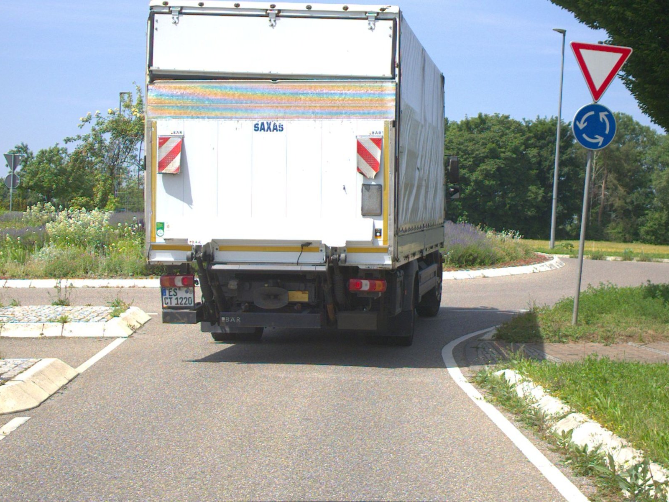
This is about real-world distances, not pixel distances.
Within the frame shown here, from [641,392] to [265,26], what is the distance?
17.6 ft

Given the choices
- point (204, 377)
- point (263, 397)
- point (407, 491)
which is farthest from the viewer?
point (204, 377)

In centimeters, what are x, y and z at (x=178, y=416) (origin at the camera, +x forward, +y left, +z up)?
(1090, 119, -125)

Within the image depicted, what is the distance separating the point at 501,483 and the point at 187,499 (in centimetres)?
182

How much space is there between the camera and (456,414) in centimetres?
1115

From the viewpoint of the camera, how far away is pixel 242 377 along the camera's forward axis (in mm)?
13482

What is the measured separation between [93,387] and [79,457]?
361 centimetres

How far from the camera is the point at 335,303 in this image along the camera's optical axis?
47.6ft

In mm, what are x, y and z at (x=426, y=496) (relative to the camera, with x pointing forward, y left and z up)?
(7979, -512, -1357)

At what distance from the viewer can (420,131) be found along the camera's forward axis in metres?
15.2

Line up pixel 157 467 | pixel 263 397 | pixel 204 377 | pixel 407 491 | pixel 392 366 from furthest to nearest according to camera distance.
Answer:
pixel 392 366, pixel 204 377, pixel 263 397, pixel 157 467, pixel 407 491

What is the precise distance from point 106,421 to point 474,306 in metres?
13.8

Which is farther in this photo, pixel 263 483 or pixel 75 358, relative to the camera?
pixel 75 358

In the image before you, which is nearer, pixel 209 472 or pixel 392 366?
pixel 209 472

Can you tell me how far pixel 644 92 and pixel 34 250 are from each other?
48.6 feet

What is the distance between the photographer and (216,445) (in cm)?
944

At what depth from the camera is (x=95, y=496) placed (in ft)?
25.3

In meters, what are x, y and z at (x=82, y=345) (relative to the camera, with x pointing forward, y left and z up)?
(16.51, 2.90, -1.08)

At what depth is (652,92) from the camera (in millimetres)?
19988

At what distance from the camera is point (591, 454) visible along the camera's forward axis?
28.9 feet

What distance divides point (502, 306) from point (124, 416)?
13506 millimetres

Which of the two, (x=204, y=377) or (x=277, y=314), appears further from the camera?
(x=277, y=314)

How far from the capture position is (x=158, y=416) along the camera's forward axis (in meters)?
10.9
